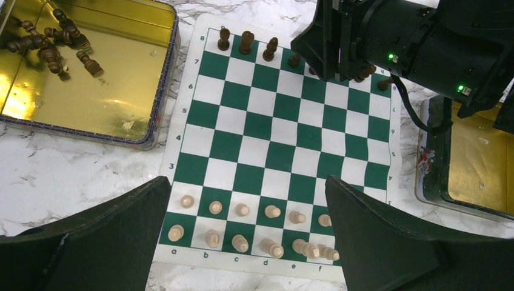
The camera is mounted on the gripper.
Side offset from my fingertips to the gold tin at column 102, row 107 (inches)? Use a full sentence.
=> In the left-right direction, the gold tin at column 102, row 107 is displaced from the claw by 7.2 inches left.
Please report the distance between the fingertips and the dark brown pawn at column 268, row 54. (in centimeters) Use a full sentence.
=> The distance from the fingertips to the dark brown pawn at column 268, row 54 is 26.9 centimeters.
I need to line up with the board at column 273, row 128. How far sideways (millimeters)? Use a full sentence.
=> The arm's lateral step to align the jaws with the board at column 273, row 128 is 28 millimeters right.
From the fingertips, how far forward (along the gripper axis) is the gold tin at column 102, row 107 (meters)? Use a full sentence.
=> Ignoring sideways offset, the gold tin at column 102, row 107 is ahead of the fingertips along the gripper's axis by 0.163 meters.
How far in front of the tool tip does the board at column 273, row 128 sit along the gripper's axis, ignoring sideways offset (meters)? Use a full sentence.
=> Projected onto the approach axis, the distance from the fingertips to the board at column 273, row 128 comes to 0.172 meters.
